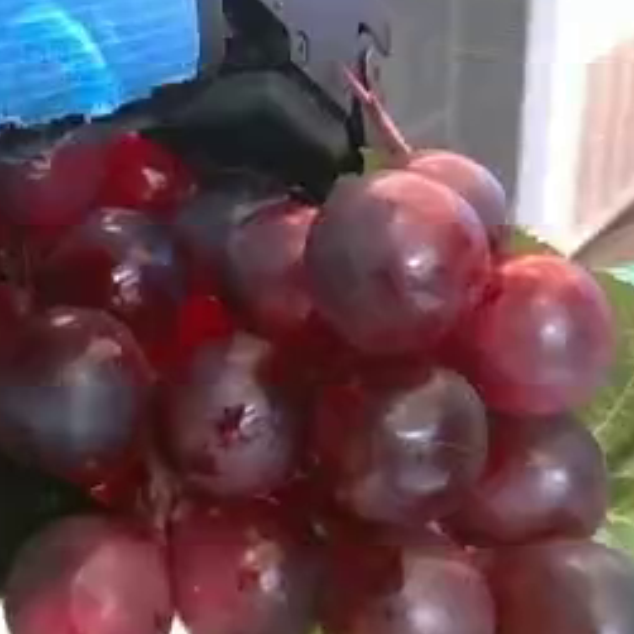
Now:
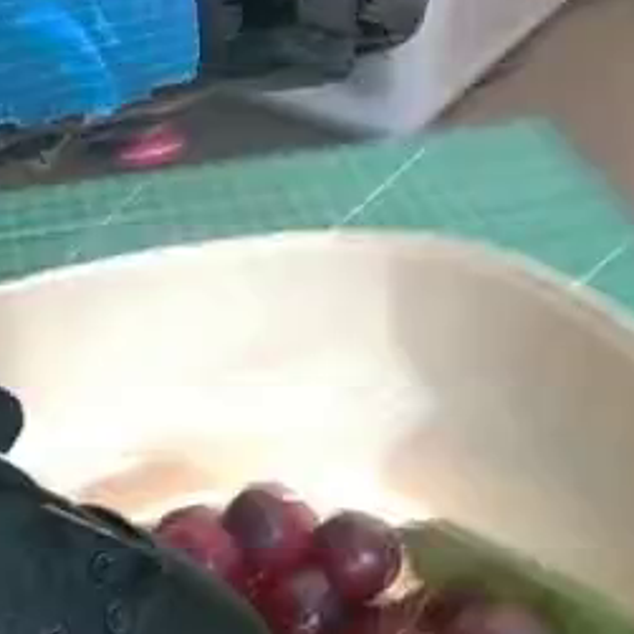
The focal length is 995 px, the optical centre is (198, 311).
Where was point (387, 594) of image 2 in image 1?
moved
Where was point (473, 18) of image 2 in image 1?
[603, 162]
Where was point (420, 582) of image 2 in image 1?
moved
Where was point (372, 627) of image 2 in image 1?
moved
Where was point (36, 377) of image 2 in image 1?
hidden
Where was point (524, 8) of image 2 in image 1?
out of view
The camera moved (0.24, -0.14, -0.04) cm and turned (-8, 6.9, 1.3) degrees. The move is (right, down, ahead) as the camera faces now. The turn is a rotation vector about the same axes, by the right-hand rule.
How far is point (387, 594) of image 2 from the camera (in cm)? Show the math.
In image 1: it moved, so can't triangulate
Depth by eye ≈ 20.0 cm
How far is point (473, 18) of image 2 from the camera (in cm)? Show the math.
In image 1: (603, 162)
Lens distortion: small
With the camera's turn undone = (603, 162) rotated by (8, -6.9, -1.3) degrees = (474, 17)
Shift in x = 474 - 473 = 1 px, too small to triangulate
Depth by eye ≈ 156.8 cm
